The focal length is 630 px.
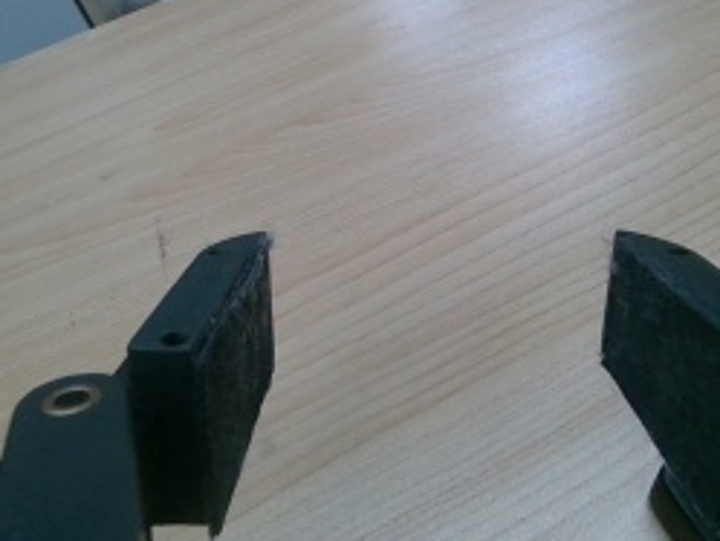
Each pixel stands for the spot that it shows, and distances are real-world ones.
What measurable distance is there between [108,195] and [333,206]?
12.7cm

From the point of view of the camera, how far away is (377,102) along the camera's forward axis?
32.0cm

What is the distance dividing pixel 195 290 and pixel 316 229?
18.3cm

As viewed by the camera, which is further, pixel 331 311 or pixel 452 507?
pixel 331 311

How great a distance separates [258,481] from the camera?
19.9cm

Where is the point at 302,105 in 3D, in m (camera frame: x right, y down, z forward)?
(-0.031, -0.088, 0.333)

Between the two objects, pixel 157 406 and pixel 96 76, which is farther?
pixel 96 76

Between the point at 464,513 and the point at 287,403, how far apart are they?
6.9 centimetres

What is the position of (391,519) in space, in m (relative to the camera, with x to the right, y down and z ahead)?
(0.009, 0.070, 0.181)

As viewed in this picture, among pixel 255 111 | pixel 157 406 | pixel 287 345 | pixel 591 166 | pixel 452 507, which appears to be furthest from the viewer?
pixel 255 111

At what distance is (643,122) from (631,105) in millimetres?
14

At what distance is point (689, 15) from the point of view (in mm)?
306

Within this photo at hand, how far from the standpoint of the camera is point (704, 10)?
305 millimetres

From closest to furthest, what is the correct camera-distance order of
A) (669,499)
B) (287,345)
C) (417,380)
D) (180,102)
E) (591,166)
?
(669,499), (417,380), (287,345), (591,166), (180,102)

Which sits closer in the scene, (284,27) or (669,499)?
(669,499)

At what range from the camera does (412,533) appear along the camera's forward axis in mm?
177

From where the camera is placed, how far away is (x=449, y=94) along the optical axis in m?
0.310

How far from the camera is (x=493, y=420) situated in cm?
19.3

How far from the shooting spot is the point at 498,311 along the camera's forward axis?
21.8 centimetres

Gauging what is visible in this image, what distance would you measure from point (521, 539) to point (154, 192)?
0.233 m

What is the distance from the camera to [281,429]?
20.9 cm

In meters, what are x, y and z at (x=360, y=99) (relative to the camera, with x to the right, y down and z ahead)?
(0.000, -0.089, 0.325)

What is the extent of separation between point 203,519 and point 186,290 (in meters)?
0.029
